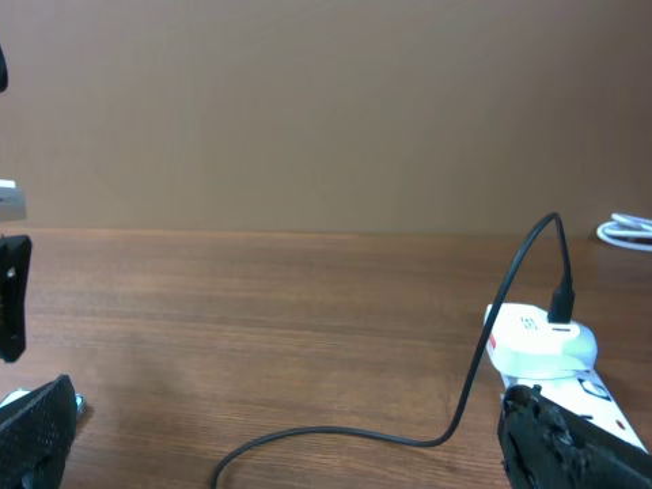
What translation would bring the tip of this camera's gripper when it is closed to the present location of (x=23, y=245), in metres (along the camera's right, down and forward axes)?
(-0.182, -0.034, 0.167)

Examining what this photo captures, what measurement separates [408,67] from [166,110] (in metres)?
0.323

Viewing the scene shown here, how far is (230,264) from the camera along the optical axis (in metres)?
0.557

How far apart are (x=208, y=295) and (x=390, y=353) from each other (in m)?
0.213

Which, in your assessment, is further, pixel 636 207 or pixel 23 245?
pixel 636 207

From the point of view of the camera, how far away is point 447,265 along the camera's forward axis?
0.552 m

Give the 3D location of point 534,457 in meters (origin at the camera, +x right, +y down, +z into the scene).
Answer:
(0.039, 0.040, 0.086)

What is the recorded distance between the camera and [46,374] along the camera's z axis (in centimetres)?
36.9

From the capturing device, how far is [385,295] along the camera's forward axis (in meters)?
0.489

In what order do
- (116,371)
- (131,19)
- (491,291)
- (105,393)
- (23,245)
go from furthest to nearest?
(131,19) > (491,291) > (116,371) > (105,393) > (23,245)

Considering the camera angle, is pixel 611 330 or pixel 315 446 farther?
pixel 611 330

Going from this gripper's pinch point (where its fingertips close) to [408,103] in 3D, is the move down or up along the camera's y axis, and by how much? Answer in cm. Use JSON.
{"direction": "up", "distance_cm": 21.3}

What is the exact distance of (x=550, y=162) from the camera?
589mm

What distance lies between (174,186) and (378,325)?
37.6 cm

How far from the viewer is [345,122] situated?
0.582 metres

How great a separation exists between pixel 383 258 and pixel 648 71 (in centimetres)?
37.1

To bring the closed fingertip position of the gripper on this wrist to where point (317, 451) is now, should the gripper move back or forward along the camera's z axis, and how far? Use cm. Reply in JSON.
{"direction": "forward", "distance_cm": 21.0}

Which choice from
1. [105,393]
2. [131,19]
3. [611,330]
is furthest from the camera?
[131,19]

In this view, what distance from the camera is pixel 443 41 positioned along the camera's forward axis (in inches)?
21.04

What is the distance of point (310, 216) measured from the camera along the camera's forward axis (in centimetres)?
64.2

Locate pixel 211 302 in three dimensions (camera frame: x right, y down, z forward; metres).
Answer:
(-0.127, 0.063, 0.476)

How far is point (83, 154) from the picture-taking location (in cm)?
62.3

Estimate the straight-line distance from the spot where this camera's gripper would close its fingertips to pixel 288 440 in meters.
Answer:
0.243

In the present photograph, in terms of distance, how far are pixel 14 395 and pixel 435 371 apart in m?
0.352

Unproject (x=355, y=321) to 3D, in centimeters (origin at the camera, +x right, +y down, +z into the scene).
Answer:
(2.8, 7.7, 44.6)

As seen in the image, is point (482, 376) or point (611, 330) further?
point (611, 330)

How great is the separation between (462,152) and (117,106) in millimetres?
473
